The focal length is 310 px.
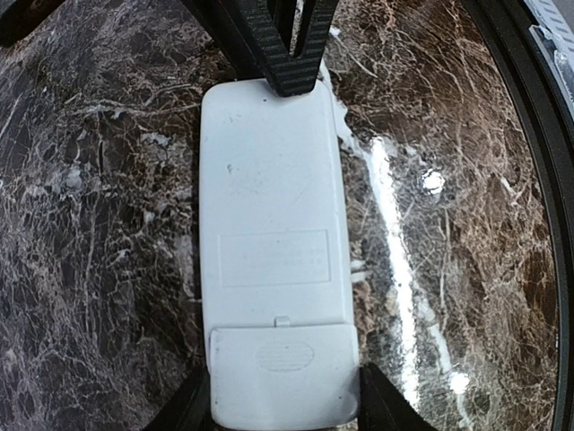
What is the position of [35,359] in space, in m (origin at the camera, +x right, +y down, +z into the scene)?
(-0.129, 0.075, 0.115)

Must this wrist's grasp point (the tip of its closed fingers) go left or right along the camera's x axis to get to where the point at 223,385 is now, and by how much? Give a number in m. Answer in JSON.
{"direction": "left", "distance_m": 0.021}

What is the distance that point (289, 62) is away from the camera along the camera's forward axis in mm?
102

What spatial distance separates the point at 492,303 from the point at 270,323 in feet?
0.338

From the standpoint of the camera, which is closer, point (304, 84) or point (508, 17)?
point (304, 84)

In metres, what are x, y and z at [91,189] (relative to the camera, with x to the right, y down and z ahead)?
(-0.092, -0.014, 0.131)

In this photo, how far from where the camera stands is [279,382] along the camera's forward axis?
9.2 cm

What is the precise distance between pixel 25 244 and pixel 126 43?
0.424ft

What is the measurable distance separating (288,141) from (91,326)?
0.393 feet

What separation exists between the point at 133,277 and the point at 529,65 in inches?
10.41

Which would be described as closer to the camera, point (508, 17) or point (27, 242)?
point (27, 242)

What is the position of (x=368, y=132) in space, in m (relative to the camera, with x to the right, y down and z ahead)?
(0.040, -0.038, 0.132)

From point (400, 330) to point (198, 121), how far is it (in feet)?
0.422

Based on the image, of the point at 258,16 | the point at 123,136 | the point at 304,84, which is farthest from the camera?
the point at 123,136

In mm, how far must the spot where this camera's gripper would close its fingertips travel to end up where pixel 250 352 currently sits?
15

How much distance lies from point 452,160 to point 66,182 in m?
0.192

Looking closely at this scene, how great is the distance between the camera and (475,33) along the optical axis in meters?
0.145

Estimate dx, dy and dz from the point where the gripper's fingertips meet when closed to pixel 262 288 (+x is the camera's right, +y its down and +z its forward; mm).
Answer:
(-8, -30, 11)

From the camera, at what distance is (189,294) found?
0.121m

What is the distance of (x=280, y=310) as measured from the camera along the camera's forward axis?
0.101m

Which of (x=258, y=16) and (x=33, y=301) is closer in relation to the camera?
(x=258, y=16)

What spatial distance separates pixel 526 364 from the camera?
0.108 meters

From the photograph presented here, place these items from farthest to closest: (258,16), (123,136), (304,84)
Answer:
(123,136) > (304,84) > (258,16)

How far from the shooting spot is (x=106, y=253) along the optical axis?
0.125 m

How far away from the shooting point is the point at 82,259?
12.5cm

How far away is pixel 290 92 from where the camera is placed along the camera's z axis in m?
0.110

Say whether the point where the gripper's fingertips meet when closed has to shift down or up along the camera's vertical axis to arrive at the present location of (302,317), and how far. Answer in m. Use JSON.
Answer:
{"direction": "up", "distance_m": 0.020}
